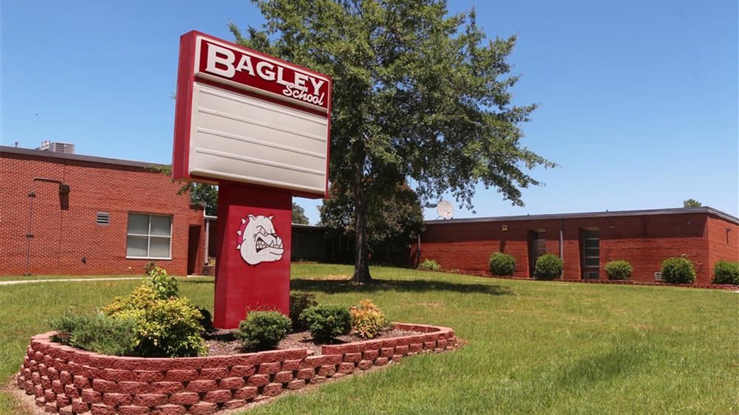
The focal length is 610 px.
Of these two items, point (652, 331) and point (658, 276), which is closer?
point (652, 331)

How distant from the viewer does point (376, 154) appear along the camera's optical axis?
1662 cm

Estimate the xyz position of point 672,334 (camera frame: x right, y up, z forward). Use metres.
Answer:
(5.58, -2.34, 11.20)

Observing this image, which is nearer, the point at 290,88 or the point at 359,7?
the point at 290,88

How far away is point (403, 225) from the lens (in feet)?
124

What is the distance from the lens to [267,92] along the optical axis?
9.61 meters

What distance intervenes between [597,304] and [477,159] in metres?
5.07

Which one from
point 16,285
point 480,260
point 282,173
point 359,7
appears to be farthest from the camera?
point 480,260

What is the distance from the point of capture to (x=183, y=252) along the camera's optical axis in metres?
27.7

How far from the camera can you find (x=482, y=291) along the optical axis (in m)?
18.2

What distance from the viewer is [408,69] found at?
17297mm

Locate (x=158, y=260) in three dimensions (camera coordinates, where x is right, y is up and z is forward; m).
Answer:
(-9.37, -2.35, 27.06)

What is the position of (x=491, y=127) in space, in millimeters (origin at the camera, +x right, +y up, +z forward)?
(3723, 2451, 18656)

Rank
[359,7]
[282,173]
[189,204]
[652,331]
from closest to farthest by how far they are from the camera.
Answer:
[282,173], [652,331], [359,7], [189,204]

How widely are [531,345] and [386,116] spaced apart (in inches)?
395

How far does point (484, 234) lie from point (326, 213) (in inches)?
401

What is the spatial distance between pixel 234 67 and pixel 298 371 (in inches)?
184

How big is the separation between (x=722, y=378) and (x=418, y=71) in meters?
11.6

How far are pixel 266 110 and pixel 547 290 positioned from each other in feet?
43.0

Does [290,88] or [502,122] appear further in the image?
[502,122]

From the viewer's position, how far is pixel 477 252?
117 feet

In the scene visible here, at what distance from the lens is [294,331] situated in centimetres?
966

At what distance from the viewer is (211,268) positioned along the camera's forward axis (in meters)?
30.0
